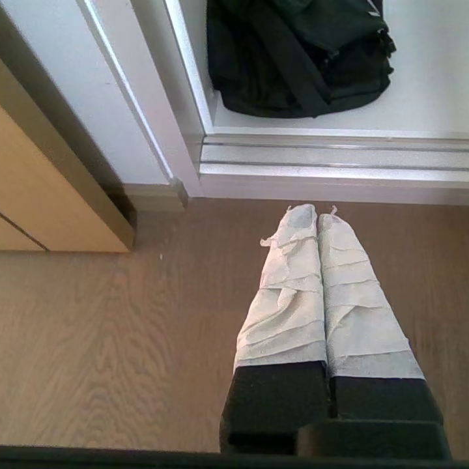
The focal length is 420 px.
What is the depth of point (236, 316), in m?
0.729
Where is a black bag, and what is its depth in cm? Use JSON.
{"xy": [299, 51], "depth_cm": 70.6}
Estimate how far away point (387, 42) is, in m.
0.830
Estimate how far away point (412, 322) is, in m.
0.715
